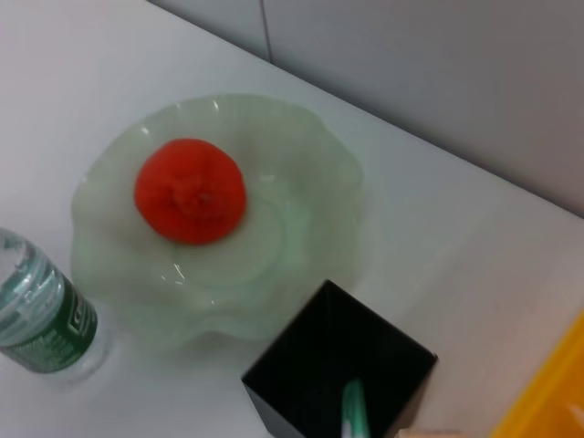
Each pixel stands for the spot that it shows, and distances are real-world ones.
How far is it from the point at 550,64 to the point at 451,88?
0.08m

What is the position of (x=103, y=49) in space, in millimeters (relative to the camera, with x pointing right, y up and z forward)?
(-205, 180, 589)

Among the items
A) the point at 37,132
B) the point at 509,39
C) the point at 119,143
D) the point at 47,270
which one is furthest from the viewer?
the point at 37,132

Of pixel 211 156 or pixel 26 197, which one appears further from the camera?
pixel 26 197

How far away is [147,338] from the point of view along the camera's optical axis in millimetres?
410

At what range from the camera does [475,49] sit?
1.316 feet

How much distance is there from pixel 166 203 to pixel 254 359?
0.428ft

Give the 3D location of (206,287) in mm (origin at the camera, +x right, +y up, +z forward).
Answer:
(-71, -52, 426)

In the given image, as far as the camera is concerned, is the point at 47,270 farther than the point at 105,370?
No

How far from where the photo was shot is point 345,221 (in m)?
0.45

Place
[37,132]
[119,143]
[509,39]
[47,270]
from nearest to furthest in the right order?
[47,270] → [509,39] → [119,143] → [37,132]

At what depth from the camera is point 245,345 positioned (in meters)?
0.40

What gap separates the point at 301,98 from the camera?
0.53 meters

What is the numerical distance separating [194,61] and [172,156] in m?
0.19

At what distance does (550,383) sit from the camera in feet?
0.84

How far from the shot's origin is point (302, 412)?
370 mm

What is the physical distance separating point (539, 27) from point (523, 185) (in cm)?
14.5

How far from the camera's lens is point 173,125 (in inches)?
18.02

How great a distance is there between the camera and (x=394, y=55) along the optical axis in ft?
1.49

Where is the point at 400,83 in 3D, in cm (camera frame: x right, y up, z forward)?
(8.6, 11.6, 47.1)

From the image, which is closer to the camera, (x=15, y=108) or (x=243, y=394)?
(x=243, y=394)

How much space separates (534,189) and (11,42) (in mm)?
555

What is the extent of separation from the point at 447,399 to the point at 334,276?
11.6 cm
